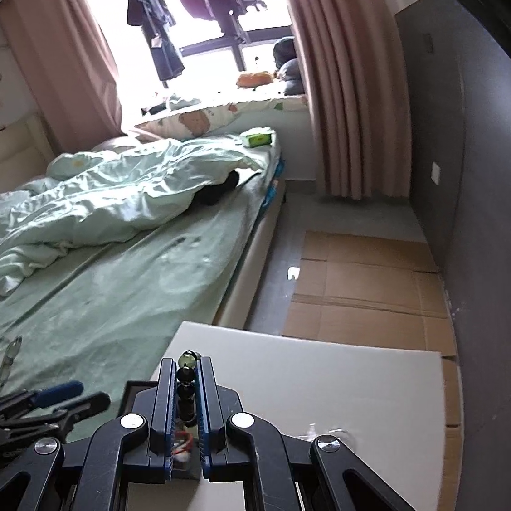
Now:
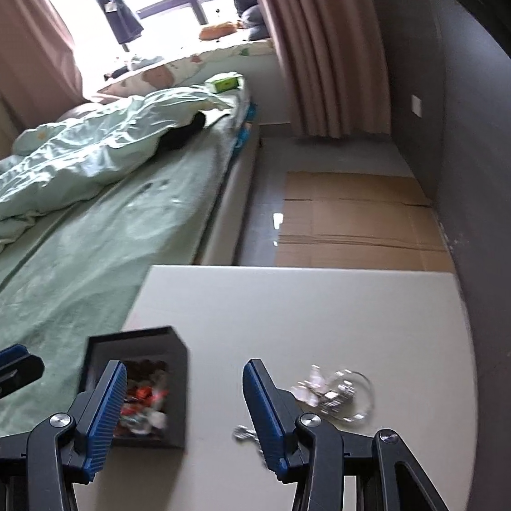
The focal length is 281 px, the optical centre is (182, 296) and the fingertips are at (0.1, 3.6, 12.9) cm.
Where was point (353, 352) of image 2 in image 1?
[345, 415]
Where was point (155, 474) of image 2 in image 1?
[171, 502]
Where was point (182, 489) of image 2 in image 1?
out of view
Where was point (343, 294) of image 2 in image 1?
[341, 367]
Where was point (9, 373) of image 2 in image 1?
[84, 405]
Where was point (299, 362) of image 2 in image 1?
[298, 419]
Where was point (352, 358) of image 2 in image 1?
[344, 419]
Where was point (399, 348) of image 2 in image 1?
[383, 414]
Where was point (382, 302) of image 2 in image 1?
[373, 375]
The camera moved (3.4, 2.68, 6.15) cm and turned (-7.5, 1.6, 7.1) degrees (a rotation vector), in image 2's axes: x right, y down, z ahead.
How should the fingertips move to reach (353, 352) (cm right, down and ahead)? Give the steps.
Match in image 1: (345, 415)
Lens distortion: too large to triangulate
Depth ~ 24.0 cm
Right of the camera ~ 17.3 cm
Down from the camera ~ 5.7 cm
From the fingertips = (right, down, depth) - fingertips = (17.3, 5.7, 24.0) - (0.1, 3.6, 12.9) = (17.2, 2.1, 11.1) cm
Between the fingers? no
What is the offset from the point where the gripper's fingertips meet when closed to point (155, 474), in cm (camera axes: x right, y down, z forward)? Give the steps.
Match in image 1: (171, 502)
Lens distortion: too large to triangulate
Depth ~ 23.7 cm
Right of the camera ~ -2.6 cm
Down from the camera ~ 17.7 cm
From the fingertips = (right, down, depth) - fingertips = (-2.6, 17.7, 23.7) - (0.1, 3.6, 12.9) = (-2.7, 14.1, 10.8) cm
Between the fingers? no
